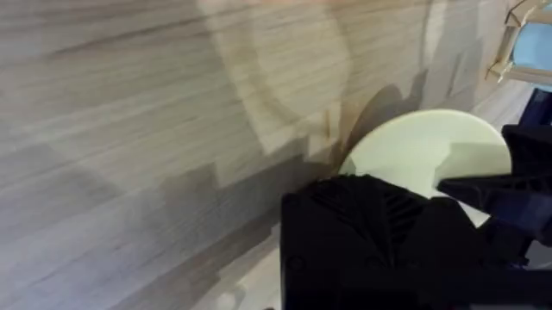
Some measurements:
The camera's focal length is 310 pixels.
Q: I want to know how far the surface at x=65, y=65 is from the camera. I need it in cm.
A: It's roughly 7.7 cm from the lens.
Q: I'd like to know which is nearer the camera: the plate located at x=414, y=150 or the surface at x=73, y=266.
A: It's the surface at x=73, y=266.
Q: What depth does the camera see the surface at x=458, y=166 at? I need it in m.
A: It's 0.208 m away.
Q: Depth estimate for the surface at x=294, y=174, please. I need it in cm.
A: It's roughly 17.1 cm from the lens.
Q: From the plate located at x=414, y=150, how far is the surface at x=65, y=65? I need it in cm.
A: About 19.0 cm apart.
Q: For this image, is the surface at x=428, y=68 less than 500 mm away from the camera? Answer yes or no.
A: yes
